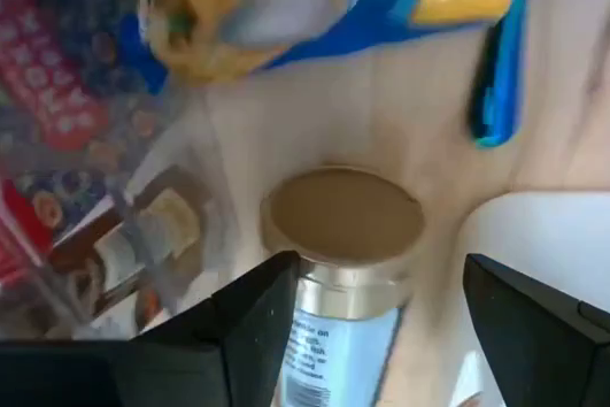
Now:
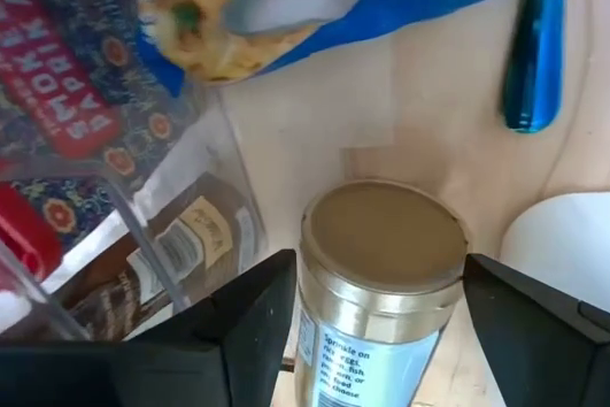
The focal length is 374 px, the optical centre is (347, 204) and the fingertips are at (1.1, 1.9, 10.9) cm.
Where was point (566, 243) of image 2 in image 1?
[520, 234]
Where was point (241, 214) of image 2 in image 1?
[210, 205]
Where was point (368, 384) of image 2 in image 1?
[330, 364]
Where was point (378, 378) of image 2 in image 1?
[339, 358]
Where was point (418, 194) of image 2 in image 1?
[381, 179]
